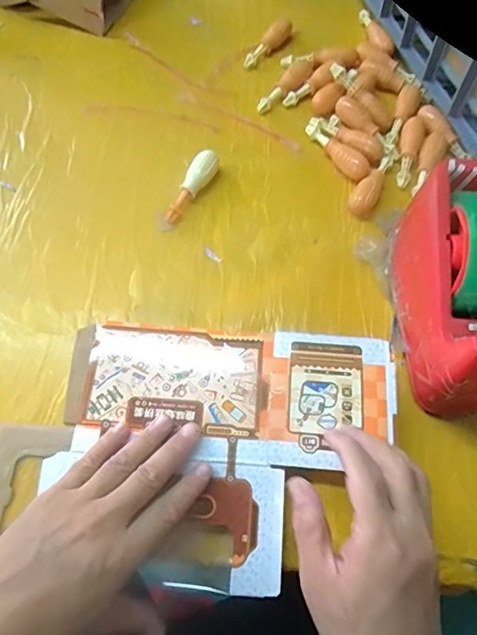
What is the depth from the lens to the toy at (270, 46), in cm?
60.5
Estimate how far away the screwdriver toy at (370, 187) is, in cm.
50.7
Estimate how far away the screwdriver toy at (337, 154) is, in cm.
52.9
